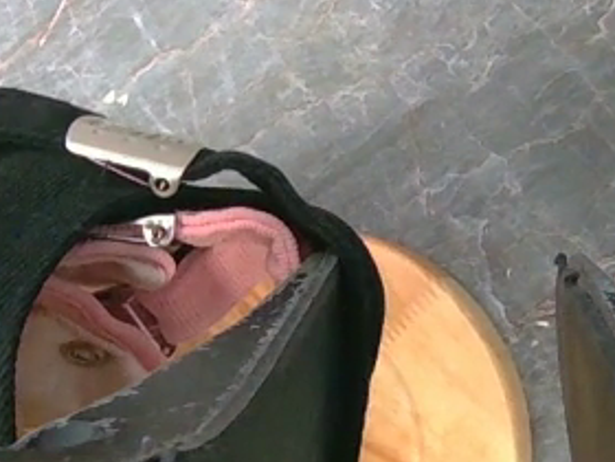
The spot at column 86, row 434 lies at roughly 8 centimeters from the camera.
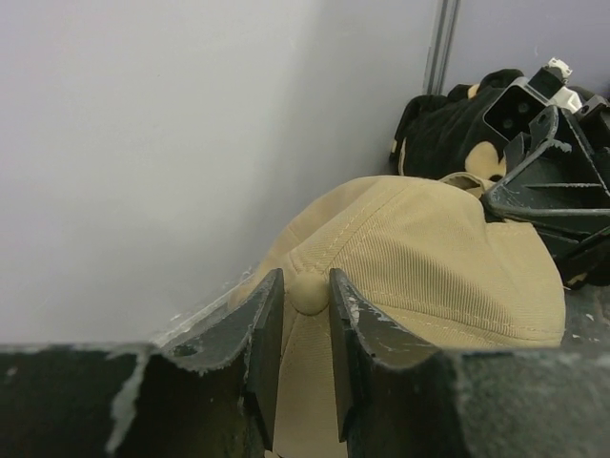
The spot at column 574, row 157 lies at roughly 25 centimeters from the camera.
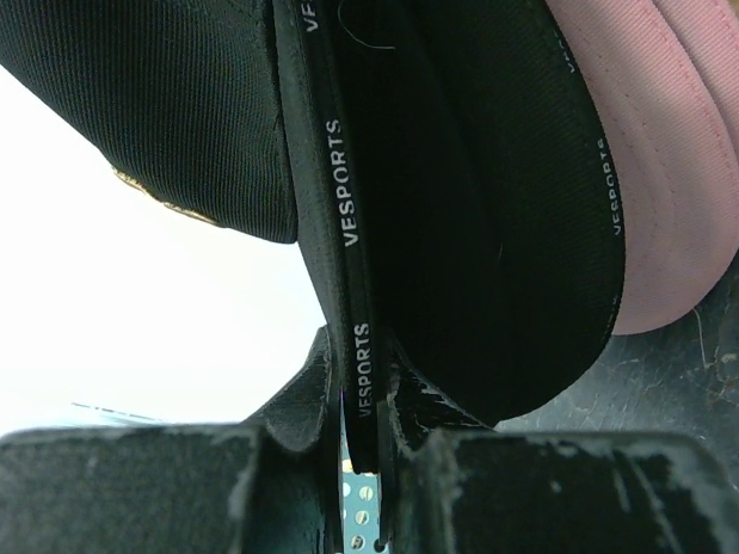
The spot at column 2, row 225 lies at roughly 61 centimeters from the camera.
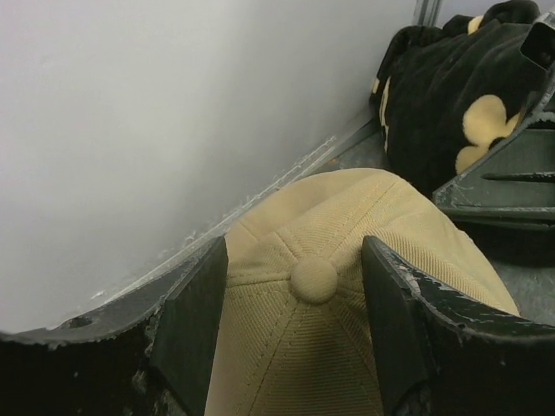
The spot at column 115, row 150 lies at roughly 35 centimeters from the camera.
